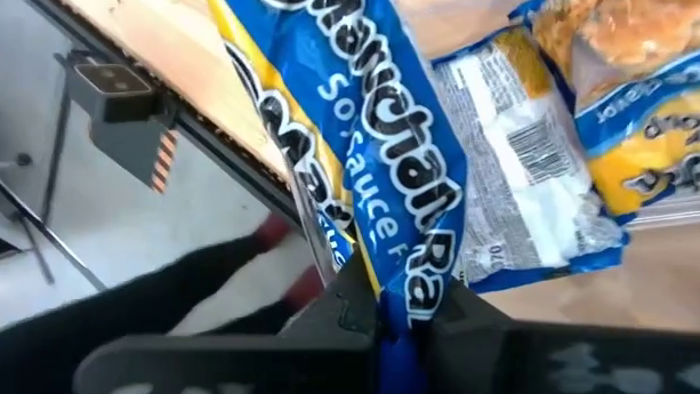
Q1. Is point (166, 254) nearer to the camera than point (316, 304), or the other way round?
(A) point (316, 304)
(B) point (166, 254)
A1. (A) point (316, 304)

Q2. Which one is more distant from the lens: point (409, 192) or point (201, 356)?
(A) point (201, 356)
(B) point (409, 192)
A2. (B) point (409, 192)

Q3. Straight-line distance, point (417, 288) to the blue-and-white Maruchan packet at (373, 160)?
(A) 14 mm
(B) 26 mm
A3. (B) 26 mm

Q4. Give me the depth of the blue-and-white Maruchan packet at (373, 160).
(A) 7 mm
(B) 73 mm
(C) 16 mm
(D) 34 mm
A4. (B) 73 mm

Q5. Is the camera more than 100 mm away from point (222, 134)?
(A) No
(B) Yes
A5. (B) Yes

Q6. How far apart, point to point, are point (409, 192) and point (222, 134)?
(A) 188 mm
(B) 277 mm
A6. (B) 277 mm

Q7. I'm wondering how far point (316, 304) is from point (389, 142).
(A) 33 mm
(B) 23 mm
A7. (A) 33 mm

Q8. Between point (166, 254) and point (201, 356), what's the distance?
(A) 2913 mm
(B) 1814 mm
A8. (B) 1814 mm

